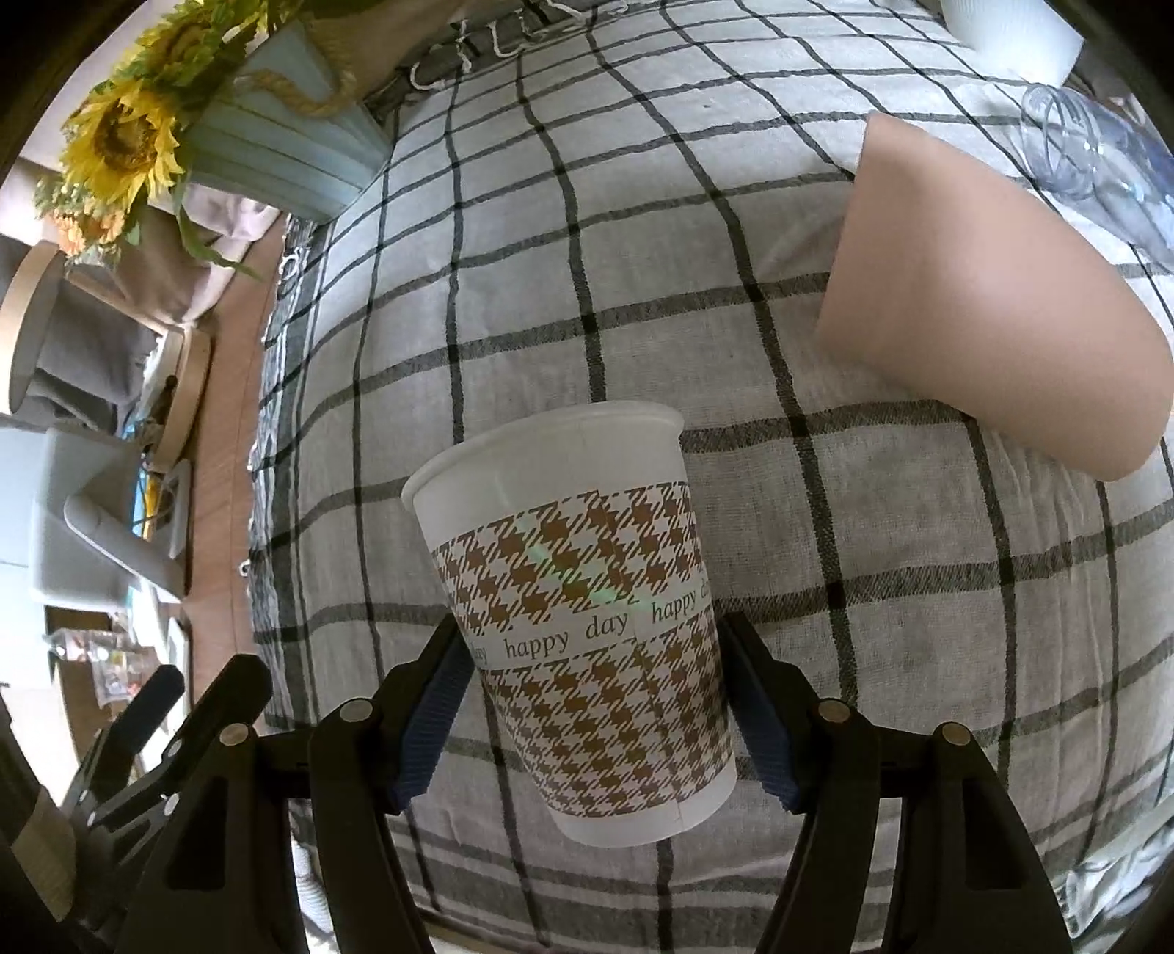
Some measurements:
[request] What gripper opening do I need for the white cup at 560,525?
[A] 3.2 cm [B] 5.2 cm
[reply] B
[request] What distance is the white cup at 560,525 from the camera at?
[A] 1.7 cm [B] 3.6 cm [C] 0.8 cm [D] 7.9 cm
[reply] D
